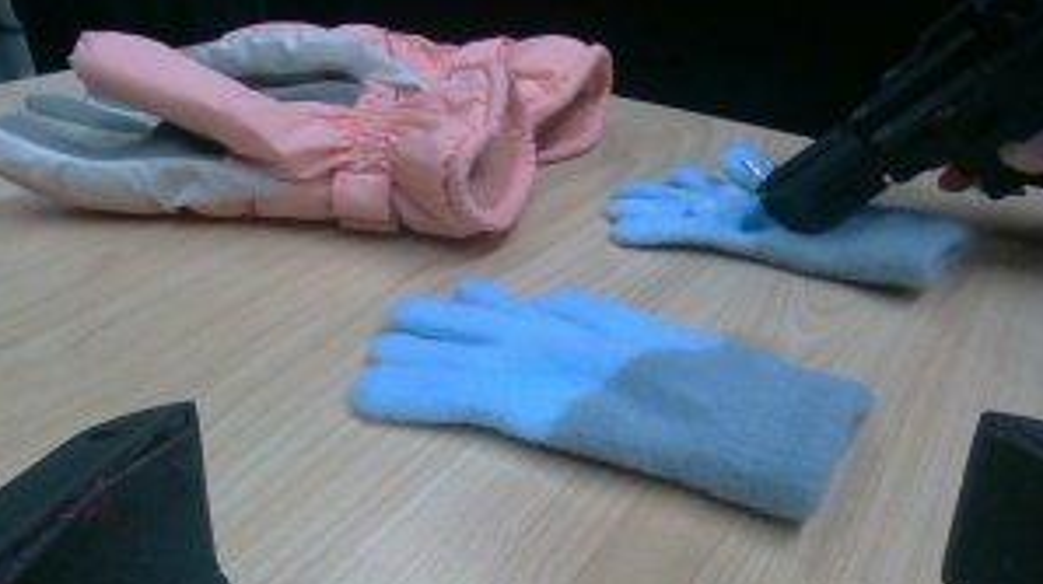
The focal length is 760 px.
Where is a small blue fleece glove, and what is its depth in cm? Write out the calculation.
Position in the image: (565, 372)
Opposite edges: (385, 334), (848, 444)
Apparent span = sqrt((848 - 385)**2 + (444 - 334)**2) = 476 px
True span ~ 12.8 cm
Depth = focal length * true span / apparent span = 760 * 12.8 / 476 = 20.4 cm
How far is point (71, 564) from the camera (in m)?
0.067
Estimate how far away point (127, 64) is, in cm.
27.0
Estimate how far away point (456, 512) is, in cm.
17.9
